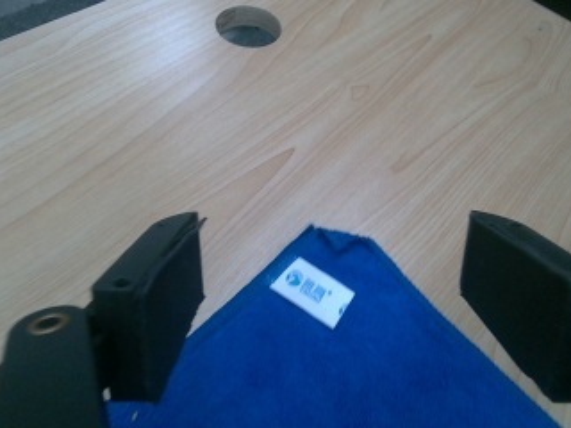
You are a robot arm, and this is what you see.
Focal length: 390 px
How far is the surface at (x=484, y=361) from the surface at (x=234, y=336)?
0.121 meters.

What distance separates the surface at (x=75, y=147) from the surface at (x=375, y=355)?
0.195 meters.

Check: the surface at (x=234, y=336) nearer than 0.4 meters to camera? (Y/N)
Y.

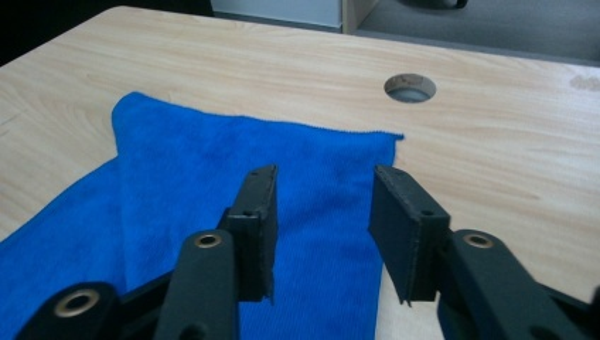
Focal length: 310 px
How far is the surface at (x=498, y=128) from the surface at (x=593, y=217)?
0.092 meters.

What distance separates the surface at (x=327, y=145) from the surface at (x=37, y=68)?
0.444 meters.

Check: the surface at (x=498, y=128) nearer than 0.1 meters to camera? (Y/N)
N.

